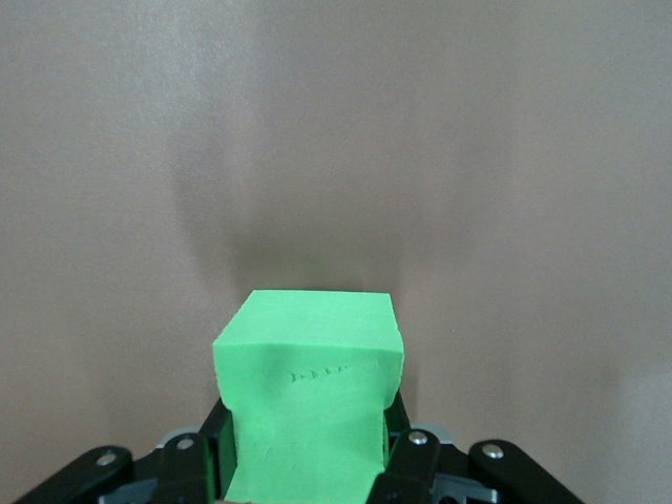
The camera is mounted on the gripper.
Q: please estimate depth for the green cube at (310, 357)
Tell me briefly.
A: 129 millimetres or so.
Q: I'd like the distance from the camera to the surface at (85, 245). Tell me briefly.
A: Roughly 173 millimetres.
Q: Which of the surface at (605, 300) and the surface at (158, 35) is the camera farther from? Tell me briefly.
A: I'd go with the surface at (605, 300).
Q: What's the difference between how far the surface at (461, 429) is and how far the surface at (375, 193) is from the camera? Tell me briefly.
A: The gap is 34 millimetres.
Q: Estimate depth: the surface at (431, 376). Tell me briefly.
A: Estimated at 206 millimetres.
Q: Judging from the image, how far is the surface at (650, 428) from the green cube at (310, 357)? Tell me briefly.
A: Estimated: 225 millimetres.
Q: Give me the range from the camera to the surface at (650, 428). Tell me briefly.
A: 232 millimetres.
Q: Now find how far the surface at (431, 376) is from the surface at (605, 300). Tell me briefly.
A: I get 99 millimetres.
